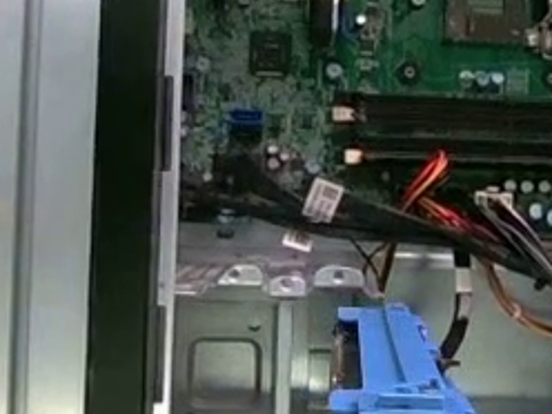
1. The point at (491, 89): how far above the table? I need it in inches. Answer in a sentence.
It's 0.6 inches up.
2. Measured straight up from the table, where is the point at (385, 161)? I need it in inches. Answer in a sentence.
It's 1.1 inches up.
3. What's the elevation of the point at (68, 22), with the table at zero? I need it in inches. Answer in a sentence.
Its height is 0.0 inches.
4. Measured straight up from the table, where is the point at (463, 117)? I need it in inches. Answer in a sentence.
It's 0.8 inches up.
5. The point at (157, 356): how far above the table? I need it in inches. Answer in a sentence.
It's 6.5 inches up.
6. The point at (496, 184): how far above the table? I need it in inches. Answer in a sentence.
Its height is 0.8 inches.
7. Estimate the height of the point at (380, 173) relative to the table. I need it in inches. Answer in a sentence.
Its height is 0.9 inches.
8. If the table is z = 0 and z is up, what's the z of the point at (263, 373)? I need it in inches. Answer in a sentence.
It's 0.0 inches up.
